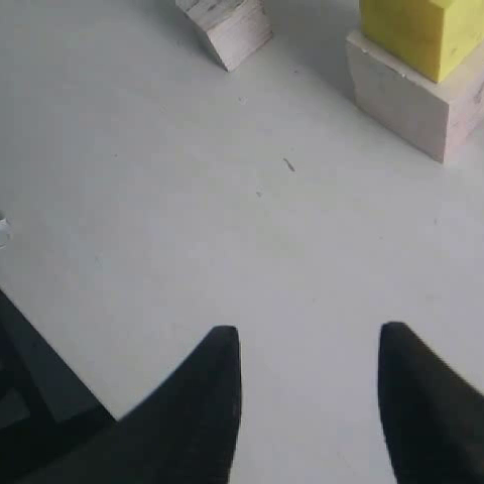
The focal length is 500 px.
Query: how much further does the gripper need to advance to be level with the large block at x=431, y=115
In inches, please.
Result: roughly 8.2 in
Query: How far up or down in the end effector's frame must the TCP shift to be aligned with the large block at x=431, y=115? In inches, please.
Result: up 1.1 in
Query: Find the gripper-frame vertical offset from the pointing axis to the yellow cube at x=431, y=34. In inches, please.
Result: up 2.9 in
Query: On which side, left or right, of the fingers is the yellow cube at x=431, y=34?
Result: right
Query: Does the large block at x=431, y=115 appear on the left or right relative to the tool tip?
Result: right
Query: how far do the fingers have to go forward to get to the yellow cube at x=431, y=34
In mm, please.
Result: roughly 170 mm
